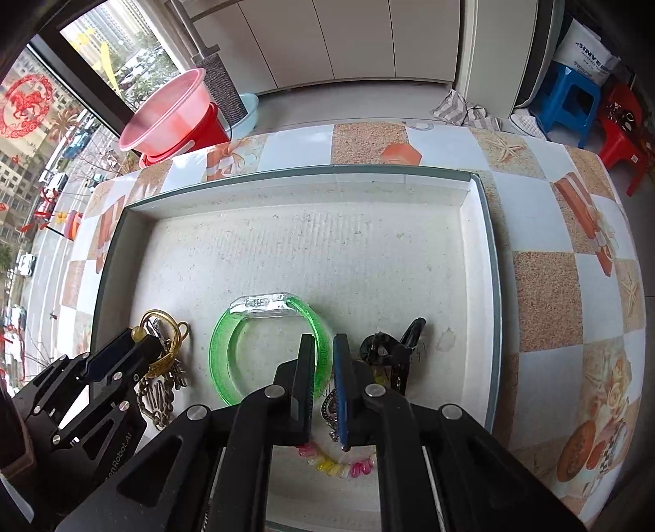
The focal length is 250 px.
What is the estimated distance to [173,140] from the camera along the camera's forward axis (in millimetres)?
607

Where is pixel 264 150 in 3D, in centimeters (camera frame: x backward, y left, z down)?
(-20.3, 5.1, -11.7)

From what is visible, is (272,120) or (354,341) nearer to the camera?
(354,341)

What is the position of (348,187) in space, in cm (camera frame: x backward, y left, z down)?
(-14.9, -1.7, -5.7)

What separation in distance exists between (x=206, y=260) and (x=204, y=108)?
77.0 cm

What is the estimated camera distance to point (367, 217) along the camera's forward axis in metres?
0.158

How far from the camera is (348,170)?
13.6cm

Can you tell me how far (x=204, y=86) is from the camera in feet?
1.890

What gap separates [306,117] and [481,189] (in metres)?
1.108

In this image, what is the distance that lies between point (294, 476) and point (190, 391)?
0.094 meters

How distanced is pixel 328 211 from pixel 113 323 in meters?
0.217

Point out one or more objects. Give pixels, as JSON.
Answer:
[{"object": "green translucent bangle", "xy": [262, 340]}]

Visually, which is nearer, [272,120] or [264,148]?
[264,148]

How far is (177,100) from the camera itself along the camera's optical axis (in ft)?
2.270

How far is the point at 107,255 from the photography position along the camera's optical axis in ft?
0.561

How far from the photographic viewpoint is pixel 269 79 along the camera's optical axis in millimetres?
934

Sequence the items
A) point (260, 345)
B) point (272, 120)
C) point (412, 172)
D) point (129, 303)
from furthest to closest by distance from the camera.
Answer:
point (272, 120)
point (129, 303)
point (260, 345)
point (412, 172)

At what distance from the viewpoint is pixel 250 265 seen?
0.166m
